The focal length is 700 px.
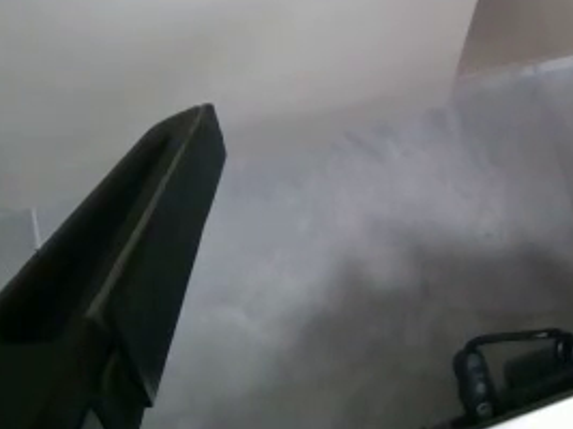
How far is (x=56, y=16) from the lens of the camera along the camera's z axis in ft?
1.078

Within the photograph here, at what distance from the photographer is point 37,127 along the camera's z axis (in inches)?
18.92

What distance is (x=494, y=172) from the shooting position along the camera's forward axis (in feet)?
2.448

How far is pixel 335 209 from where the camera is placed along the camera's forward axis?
762mm

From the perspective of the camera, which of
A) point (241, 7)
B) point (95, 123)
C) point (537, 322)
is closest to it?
point (241, 7)

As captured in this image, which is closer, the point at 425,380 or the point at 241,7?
the point at 241,7

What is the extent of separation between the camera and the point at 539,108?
0.747 metres

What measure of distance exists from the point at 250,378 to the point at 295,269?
12.0 cm

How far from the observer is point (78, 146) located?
54.9 centimetres

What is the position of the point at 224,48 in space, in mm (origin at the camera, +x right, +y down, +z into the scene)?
(-34, -96, 412)

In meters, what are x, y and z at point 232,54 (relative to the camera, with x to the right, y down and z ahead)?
(-0.030, -0.095, 0.427)

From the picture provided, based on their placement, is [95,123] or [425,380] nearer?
[95,123]

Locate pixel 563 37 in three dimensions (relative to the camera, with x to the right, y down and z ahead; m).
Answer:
(0.270, -0.174, 0.644)

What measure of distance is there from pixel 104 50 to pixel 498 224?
494 mm

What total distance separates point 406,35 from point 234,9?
5.61 inches

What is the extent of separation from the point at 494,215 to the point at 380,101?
0.668 ft

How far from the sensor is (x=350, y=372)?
74.9 cm

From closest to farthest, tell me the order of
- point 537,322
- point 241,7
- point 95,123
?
point 241,7
point 95,123
point 537,322

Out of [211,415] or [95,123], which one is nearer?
[95,123]

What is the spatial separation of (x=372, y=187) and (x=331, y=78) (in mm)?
251

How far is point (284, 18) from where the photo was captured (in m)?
0.385

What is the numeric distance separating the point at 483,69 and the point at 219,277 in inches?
13.66

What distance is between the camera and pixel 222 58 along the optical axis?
43.2 cm
